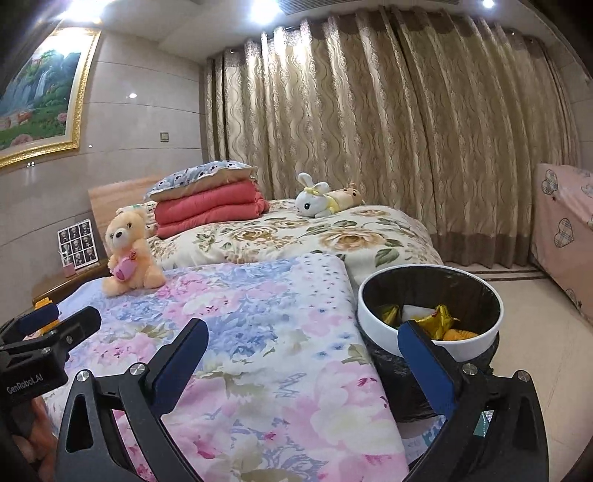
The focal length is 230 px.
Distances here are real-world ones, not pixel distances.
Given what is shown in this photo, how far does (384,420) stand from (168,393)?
16.4 centimetres

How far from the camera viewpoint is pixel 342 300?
345 millimetres

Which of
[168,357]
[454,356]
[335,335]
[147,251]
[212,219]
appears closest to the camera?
[168,357]

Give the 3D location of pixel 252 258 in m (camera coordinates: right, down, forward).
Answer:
(-0.145, 0.013, 0.662)

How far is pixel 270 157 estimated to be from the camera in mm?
1749

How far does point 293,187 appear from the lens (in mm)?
1756

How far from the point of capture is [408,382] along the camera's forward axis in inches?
6.87

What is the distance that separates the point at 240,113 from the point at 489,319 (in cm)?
214.0

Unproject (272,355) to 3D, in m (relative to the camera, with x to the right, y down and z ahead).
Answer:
(-0.034, 0.115, 0.241)

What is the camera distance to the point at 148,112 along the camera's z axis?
1.262 meters

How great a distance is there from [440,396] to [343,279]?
376mm

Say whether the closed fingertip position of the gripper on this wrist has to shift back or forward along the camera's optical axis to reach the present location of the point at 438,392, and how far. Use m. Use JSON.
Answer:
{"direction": "back", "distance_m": 0.067}

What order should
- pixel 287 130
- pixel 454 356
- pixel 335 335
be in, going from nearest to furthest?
pixel 454 356 → pixel 335 335 → pixel 287 130

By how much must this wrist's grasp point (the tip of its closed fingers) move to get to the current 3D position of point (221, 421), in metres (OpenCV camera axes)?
(-0.073, 0.111, 0.024)

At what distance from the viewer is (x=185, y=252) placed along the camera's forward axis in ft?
2.600

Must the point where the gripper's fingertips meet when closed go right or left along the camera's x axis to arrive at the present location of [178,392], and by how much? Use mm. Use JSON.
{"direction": "left", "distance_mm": 52}

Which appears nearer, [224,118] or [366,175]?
[366,175]

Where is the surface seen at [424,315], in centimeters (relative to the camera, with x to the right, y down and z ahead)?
(20.3, 10.1, 33.0)

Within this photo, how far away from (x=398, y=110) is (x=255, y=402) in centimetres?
178.2

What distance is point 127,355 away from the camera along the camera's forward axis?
23.4 cm

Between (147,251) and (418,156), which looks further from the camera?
(418,156)

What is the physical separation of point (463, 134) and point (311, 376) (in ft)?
5.771

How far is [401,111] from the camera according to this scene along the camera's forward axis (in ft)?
4.246

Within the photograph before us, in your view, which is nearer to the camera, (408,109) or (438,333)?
(438,333)

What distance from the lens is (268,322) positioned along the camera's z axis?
30.8cm

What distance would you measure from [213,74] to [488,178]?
2.593 meters

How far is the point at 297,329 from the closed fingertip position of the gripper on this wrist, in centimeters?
17.0
